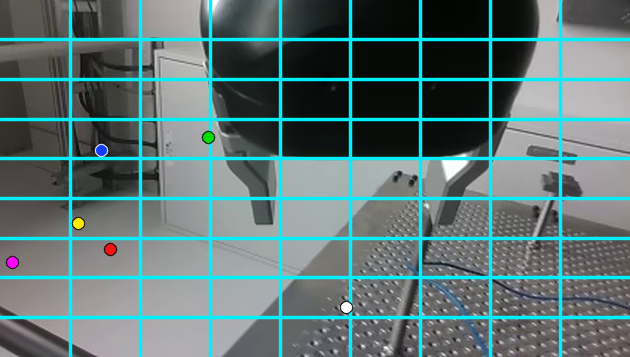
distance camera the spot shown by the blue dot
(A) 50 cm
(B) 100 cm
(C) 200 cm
C
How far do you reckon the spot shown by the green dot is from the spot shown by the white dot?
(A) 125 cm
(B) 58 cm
A
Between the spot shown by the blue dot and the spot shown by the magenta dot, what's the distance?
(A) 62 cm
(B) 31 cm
A
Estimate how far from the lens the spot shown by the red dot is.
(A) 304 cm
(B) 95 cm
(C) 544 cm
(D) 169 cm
D
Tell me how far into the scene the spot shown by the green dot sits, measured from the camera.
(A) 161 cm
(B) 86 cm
A
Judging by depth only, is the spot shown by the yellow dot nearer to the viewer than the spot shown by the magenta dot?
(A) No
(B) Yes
A
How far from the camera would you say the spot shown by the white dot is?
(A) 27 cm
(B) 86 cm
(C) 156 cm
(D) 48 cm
D
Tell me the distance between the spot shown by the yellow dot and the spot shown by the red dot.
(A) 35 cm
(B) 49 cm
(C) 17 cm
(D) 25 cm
D
